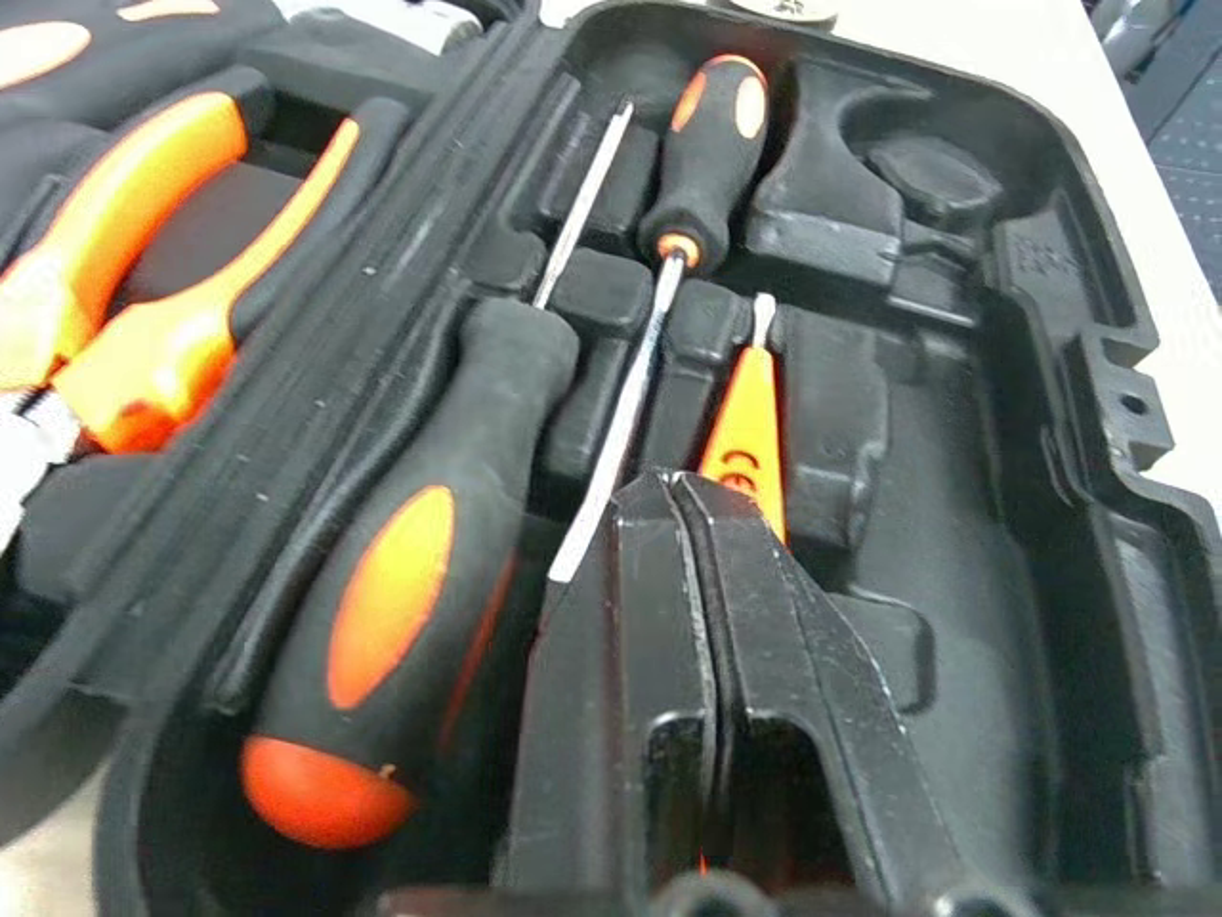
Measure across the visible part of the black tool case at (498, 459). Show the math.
Physical size ≈ 17.3 cm
Opposite edges: (83, 459), (1156, 459)
Apparent size = 1156 − 83 = 1073 px
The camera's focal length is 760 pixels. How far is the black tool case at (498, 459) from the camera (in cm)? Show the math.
Depth = focal length × physical size / apparent size = 760 × 17.3 / 1073 = 12.3 cm
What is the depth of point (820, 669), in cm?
6.3
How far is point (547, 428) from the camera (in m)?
0.13
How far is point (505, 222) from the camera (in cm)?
15.2
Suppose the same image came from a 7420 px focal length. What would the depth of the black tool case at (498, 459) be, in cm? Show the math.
Depth = focal length × physical size / apparent size = 7420 × 17.3 / 1073 = 119.6 cm
